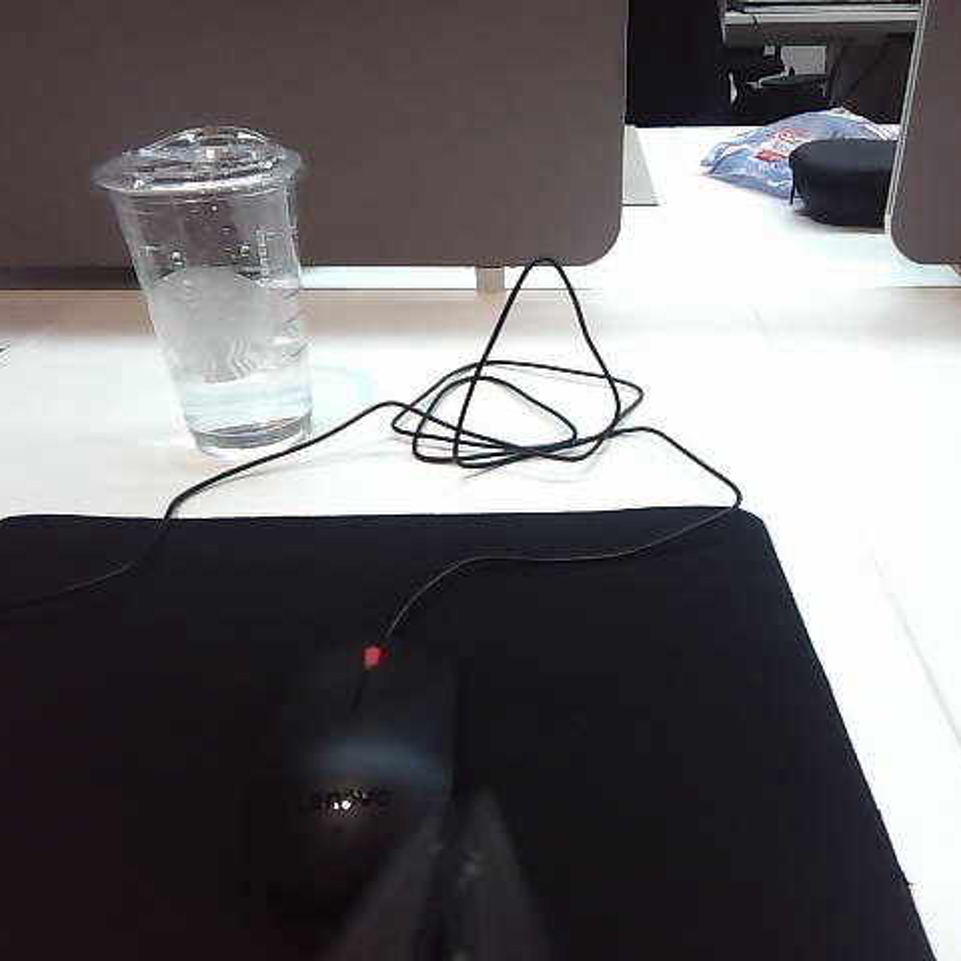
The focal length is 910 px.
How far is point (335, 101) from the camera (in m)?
0.633
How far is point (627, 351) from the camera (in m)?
0.603
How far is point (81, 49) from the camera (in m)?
0.621
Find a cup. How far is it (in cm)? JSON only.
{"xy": [203, 199], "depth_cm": 40.7}
